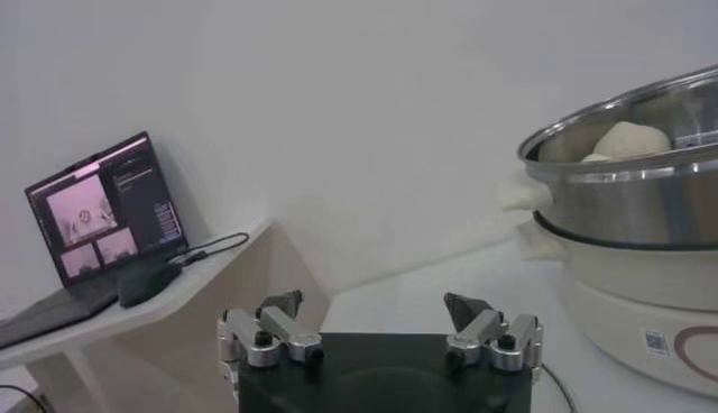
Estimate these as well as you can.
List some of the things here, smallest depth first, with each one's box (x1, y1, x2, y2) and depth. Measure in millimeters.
- white electric steamer pot: [498, 66, 718, 397], 276 mm
- white steamed bun: [593, 121, 671, 158], 408 mm
- black computer mouse: [118, 263, 182, 308], 516 mm
- black laptop: [0, 132, 187, 349], 789 mm

